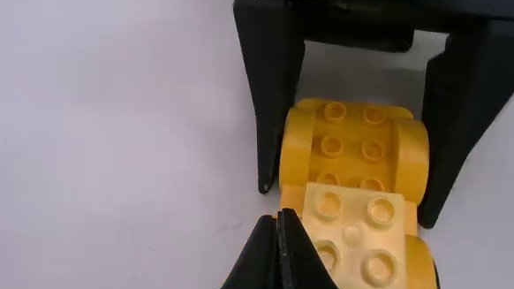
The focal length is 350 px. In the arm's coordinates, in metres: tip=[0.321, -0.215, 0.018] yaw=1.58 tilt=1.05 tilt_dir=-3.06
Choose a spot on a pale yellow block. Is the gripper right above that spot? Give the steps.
Pale yellow block: pixel (357, 239)
Spot straight below the gripper: (295, 264)
Error right in the image ≈ 0.023 m
Error up in the image ≈ 0.001 m
Image right, in the arm's axes = (cos(yaw), sin(yaw)) = (cos(1.58), sin(1.58)) = (-0.009, 1.000)
Image up, in the arm's axes = (-sin(yaw), cos(yaw)) = (-1.000, -0.009)
Move = error right × image right + error up × image up = 0.023 × (-0.009, 1.000) + 0.001 × (-1.000, -0.009) = (-0.001, 0.023) m
Goal = tip + move = (0.321, -0.215) + (-0.001, 0.023) = (0.320, -0.192) m
Distance to move = √((-0.001)² + 0.023²) = 0.023 m
Lined up (within 0.02 m)? 0.023 ≥ 0.02, so no
